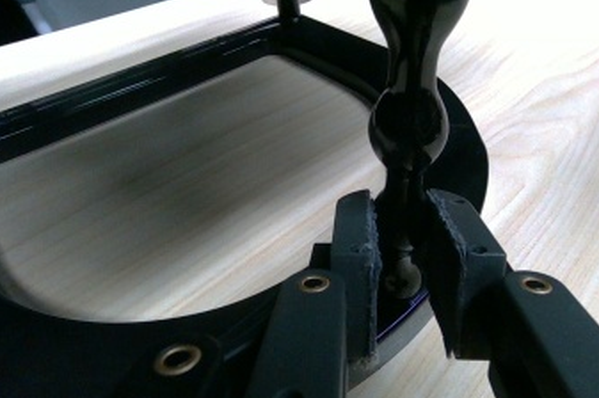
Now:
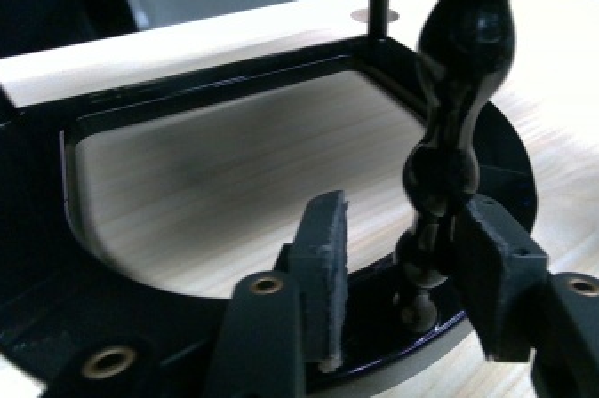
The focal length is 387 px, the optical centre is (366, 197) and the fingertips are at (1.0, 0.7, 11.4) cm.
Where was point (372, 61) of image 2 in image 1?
[290, 42]
